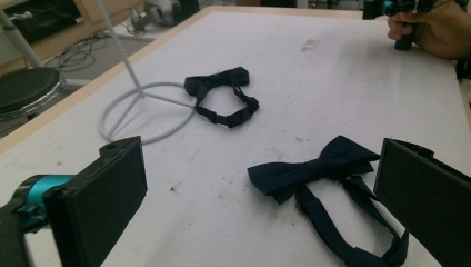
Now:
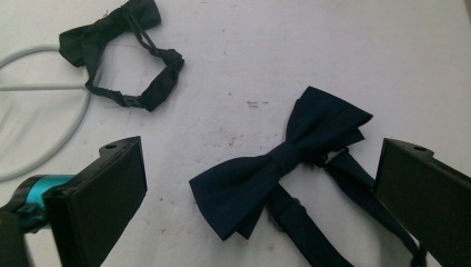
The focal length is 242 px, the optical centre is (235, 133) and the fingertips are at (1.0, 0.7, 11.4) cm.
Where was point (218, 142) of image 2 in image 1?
[270, 155]
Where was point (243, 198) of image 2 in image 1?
[283, 179]
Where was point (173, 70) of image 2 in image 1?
[251, 109]
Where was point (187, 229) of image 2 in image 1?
[236, 199]
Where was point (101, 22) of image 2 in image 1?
[213, 76]
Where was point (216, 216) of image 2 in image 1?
[263, 183]
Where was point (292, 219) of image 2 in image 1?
[313, 207]
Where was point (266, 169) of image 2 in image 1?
[301, 168]
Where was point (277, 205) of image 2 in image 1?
[303, 196]
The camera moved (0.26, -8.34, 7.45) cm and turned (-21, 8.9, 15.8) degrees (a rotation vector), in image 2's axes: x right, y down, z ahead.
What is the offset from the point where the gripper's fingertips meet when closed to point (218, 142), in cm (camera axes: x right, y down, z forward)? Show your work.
In image 1: (270, 155)
Lens distortion: small
With the camera's turn undone = (270, 155) rotated by (21, -8.9, -15.8) degrees = (225, 60)
Disparity in y = 60 - 142 = -82 px
Pixels from centre = 60 - 133 = -73 px
Depth = (focal length * move down - pixels from centre * move ahead) / disparity = (242 * (-8.34) - (-73) * 7.45) / (-82) = (-2018.28 - (-543.85)) / (-82) = -1474.43 / (-82) = 18.0 cm
Right of the camera = (x - centre x) * depth / focal length = (218 - 235) * 18.0 / 242 = -1.3 cm
Down from the camera = (y - centre y) * depth / focal length = (142 - 133) * 18.0 / 242 = 0.7 cm
Offset = (right, down, depth) - fingertips = (-1.3, 0.7, 18.0) - (1.0, 0.7, 11.4) = (-2.3, 0.0, 6.6) cm
Would closing now pinch that exact spot? no
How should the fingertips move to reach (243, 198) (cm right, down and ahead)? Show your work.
In image 1: (283, 179)
Lens distortion: small
With the camera's turn undone = (283, 179) rotated by (21, -8.9, -15.8) degrees = (243, 81)
Disparity in y = 81 - 198 = -117 px
Pixels from centre = 81 - 133 = -52 px
Depth = (focal length * move down - pixels from centre * move ahead) / disparity = (242 * (-8.34) - (-52) * 7.45) / (-117) = (-2018.28 - (-387.4)) / (-117) = -1630.88 / (-117) = 13.9 cm
Right of the camera = (x - centre x) * depth / focal length = (243 - 235) * 13.9 / 242 = 0.5 cm
Down from the camera = (y - centre y) * depth / focal length = (198 - 133) * 13.9 / 242 = 3.7 cm
Offset = (right, down, depth) - fingertips = (0.5, 3.7, 13.9) - (1.0, 0.7, 11.4) = (-0.5, 3.0, 2.5) cm
Would closing now pinch that exact spot? no
